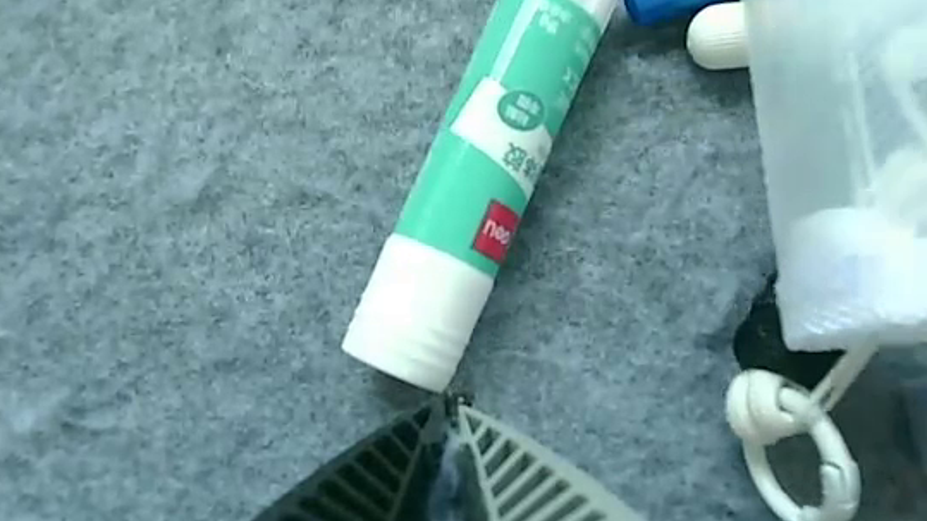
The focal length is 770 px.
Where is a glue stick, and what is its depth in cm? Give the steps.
Position in the image: (432, 279)
Edges: (440, 130), (539, 174)
Span in the image = sqrt((539 - 440)**2 + (174 - 130)**2) = 108 px
Actual span ~ 1.8 cm
Distance = focal length * actual span / span in the image = 770 * 1.8 / 108 = 12.8 cm
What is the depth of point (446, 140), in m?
0.129
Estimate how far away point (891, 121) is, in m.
0.097
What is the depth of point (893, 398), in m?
0.130
